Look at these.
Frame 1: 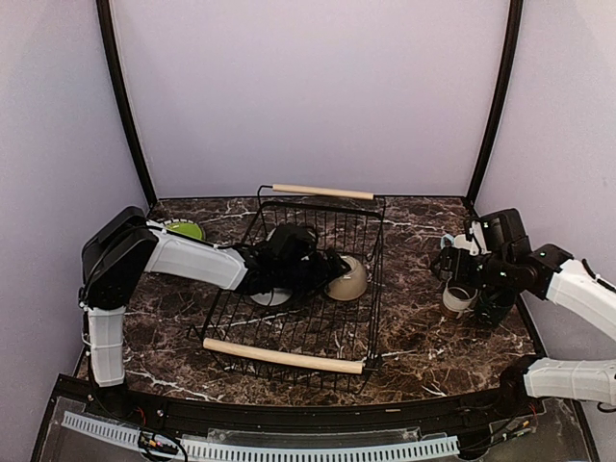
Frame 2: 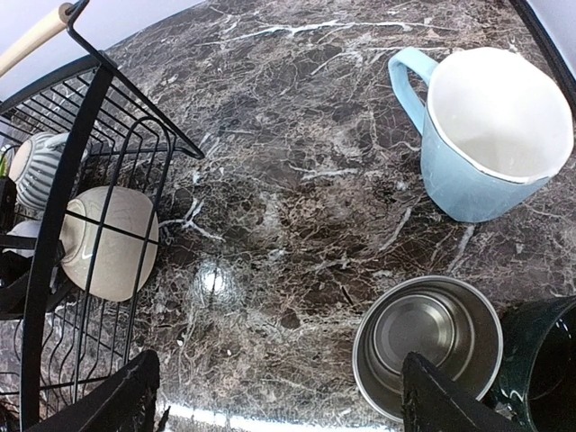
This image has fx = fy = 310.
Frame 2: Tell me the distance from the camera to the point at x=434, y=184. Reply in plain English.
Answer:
It's about 0.175m away.
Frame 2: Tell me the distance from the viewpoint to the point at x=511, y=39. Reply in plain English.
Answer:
The depth is 0.230m.
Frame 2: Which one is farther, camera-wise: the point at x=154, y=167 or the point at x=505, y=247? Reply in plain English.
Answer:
The point at x=154, y=167 is further away.
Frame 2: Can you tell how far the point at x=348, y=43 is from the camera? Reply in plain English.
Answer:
Estimated at 0.291m.
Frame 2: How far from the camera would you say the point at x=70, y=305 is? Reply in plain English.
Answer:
About 0.326m.
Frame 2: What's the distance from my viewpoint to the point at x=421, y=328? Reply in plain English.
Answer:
About 0.202m from the camera.
